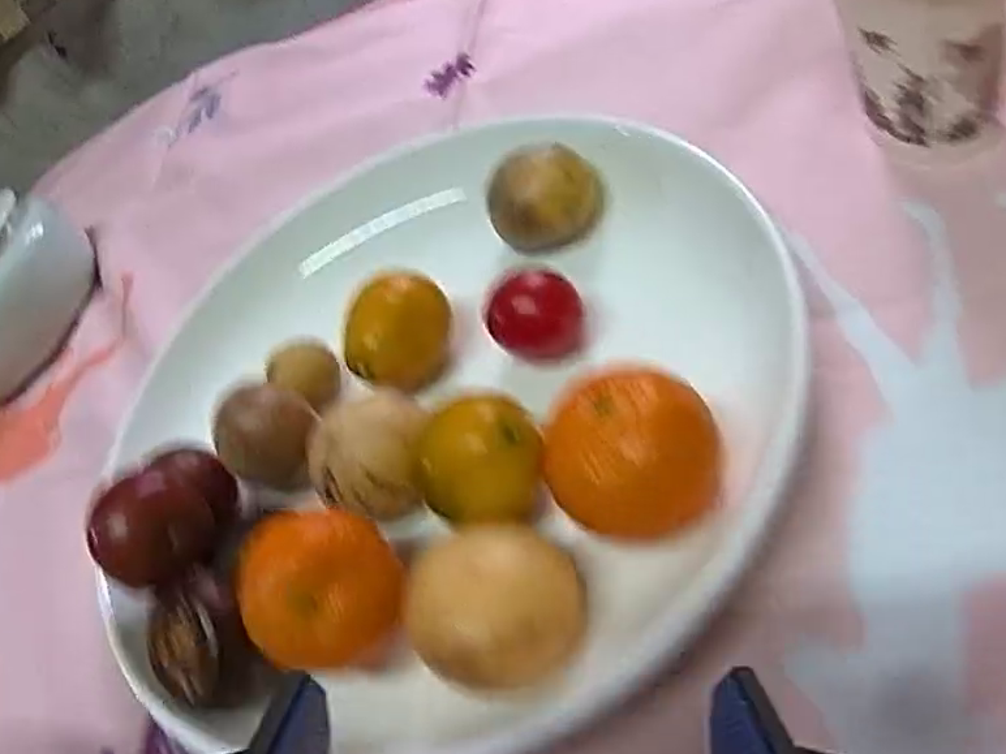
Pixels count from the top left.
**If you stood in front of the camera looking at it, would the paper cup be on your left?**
yes

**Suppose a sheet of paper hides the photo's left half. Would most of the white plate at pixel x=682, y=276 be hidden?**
no

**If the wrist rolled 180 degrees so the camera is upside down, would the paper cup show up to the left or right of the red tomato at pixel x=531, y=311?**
left

